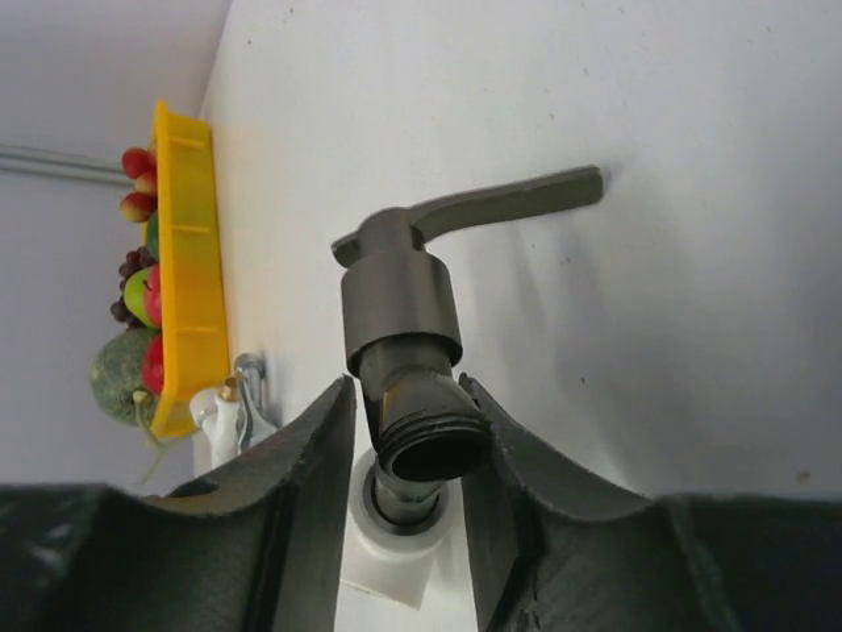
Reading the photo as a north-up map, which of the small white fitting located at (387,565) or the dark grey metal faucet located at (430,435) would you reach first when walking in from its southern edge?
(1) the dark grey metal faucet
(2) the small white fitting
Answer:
2
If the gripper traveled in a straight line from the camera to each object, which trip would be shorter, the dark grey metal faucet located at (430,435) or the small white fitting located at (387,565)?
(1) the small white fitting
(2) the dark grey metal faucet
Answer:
2
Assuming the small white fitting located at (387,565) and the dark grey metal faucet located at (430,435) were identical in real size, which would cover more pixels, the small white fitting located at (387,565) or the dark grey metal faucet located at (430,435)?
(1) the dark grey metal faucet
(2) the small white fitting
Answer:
1
